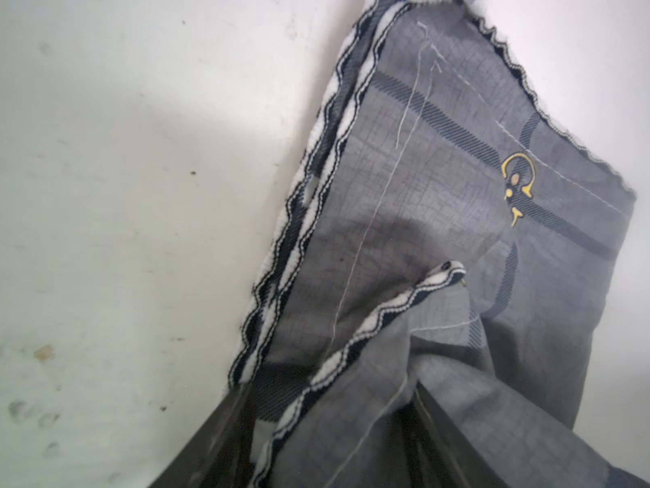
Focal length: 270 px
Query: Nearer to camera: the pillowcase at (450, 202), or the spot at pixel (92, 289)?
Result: the spot at pixel (92, 289)
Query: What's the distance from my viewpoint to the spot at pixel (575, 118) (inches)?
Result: 6.1 in
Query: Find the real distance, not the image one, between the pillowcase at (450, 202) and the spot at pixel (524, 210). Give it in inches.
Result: 2.2 in
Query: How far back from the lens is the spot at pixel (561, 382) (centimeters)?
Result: 16.2 cm
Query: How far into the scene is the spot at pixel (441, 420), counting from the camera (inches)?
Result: 2.9 in
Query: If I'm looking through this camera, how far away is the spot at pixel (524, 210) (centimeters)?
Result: 14.3 cm
